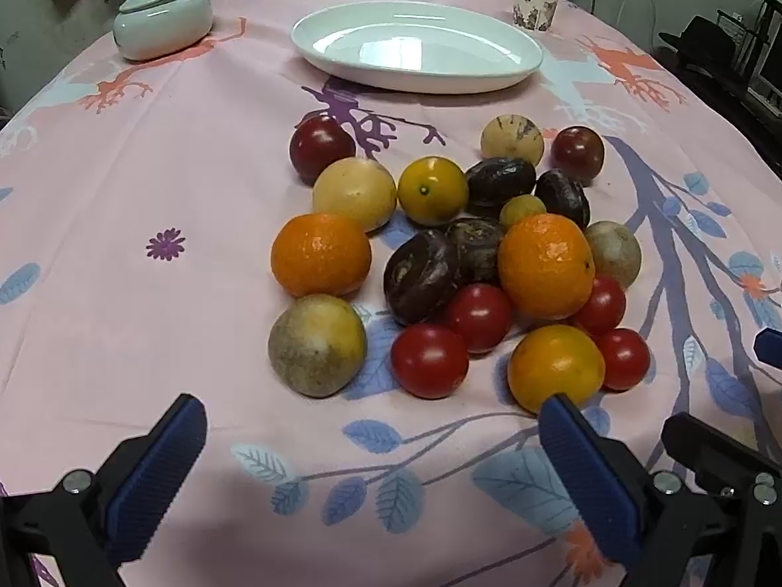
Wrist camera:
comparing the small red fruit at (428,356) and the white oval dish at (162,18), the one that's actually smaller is the small red fruit.
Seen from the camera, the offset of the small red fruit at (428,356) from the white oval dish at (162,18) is 27.2 cm right, 34.4 cm down and 21.7 cm back.
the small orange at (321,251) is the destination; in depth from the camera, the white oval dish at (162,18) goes closer
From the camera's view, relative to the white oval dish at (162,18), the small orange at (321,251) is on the right.
